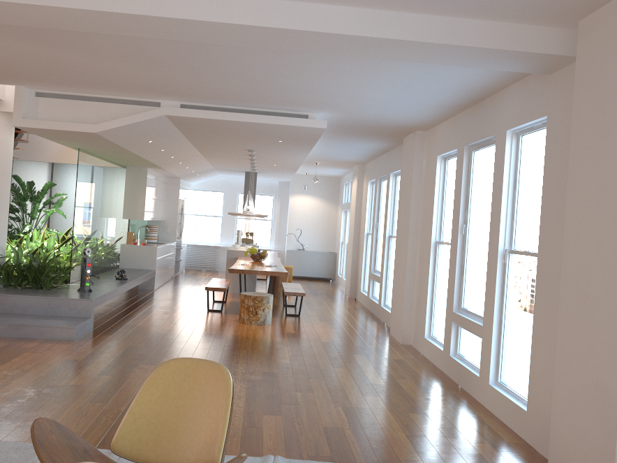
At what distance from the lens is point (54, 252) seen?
8343 mm

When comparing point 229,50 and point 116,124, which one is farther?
point 116,124

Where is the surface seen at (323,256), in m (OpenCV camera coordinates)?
(0.39, 0.65, 16.01)

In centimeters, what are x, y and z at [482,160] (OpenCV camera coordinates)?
(167, -68, 591)

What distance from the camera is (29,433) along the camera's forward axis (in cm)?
393

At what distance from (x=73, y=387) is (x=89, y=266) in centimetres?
323

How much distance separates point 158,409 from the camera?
9.65ft

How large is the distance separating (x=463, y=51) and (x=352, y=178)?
919 centimetres

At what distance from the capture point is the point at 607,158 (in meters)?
3.37

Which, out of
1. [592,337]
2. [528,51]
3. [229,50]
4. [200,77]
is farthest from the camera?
[200,77]

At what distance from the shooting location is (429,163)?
7.53 meters

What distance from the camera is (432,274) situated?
7.23 meters

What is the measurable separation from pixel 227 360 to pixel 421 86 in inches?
129

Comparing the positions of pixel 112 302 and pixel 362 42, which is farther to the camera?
pixel 112 302

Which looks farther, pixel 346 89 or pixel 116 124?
pixel 116 124

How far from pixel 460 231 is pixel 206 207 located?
11465 millimetres

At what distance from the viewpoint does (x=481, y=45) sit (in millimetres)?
3887

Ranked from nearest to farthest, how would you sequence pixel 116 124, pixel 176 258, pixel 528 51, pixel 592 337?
pixel 592 337 → pixel 528 51 → pixel 116 124 → pixel 176 258

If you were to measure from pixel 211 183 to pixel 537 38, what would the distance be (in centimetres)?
1344

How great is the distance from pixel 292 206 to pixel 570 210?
41.9 feet

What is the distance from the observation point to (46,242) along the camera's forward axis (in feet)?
30.0

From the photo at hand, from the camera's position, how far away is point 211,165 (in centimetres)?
1305

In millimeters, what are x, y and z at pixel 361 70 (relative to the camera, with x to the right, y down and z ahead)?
(426, -1304, 4983)
